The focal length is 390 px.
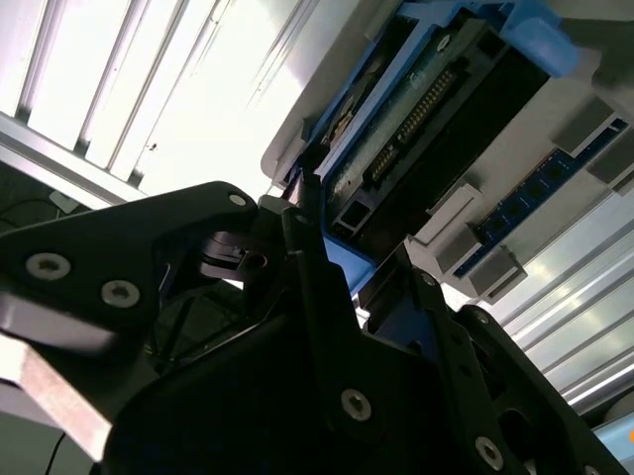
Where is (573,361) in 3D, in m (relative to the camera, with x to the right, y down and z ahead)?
(0.243, 0.120, 0.366)

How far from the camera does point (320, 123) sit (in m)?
0.234

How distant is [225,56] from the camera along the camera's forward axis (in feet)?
0.780

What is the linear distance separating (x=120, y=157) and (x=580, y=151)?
0.299 meters

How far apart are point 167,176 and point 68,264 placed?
0.228m

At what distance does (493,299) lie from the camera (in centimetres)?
29.1

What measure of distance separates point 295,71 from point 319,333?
204mm

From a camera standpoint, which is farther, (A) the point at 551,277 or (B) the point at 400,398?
(A) the point at 551,277

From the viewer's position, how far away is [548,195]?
0.802 feet

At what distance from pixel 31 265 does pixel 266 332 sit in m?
0.042

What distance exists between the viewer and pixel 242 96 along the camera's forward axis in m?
0.250

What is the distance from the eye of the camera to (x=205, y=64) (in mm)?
241

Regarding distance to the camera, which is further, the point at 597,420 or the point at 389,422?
the point at 597,420

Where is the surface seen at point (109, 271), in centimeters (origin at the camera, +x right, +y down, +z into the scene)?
(-3.7, 0.7, 6.9)

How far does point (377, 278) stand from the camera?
132 mm

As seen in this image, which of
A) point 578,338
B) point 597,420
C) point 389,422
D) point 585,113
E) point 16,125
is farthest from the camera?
point 597,420

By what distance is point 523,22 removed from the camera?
8.5cm

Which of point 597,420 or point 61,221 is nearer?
point 61,221

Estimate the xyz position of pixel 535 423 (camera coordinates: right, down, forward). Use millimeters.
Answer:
(51, 44, 90)

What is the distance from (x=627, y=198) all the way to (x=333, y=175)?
0.832ft

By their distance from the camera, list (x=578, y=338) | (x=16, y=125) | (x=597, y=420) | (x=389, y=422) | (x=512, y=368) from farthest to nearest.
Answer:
(x=597, y=420), (x=578, y=338), (x=16, y=125), (x=512, y=368), (x=389, y=422)

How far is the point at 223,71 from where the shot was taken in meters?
0.242
